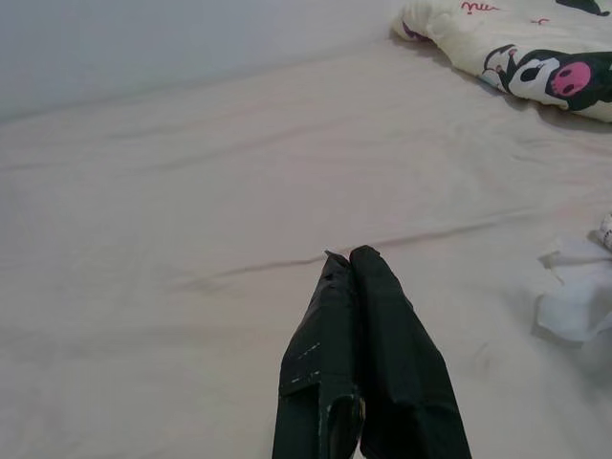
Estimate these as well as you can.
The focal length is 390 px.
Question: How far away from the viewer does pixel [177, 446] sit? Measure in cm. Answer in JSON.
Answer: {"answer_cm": 23.7}

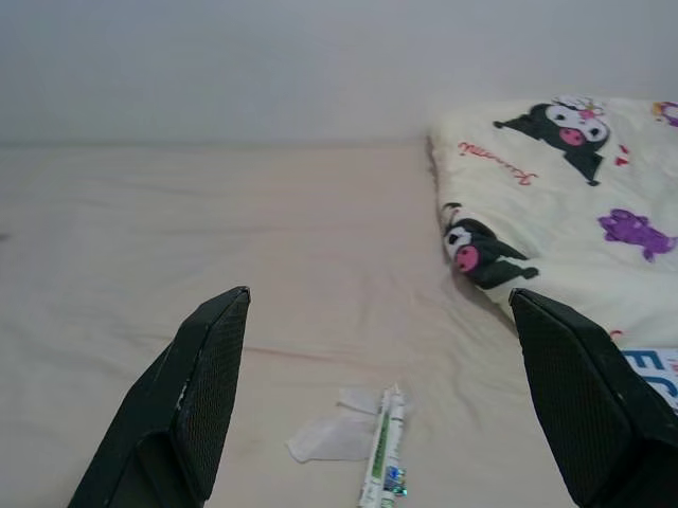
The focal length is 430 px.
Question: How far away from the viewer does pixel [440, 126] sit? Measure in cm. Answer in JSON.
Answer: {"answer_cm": 87.3}

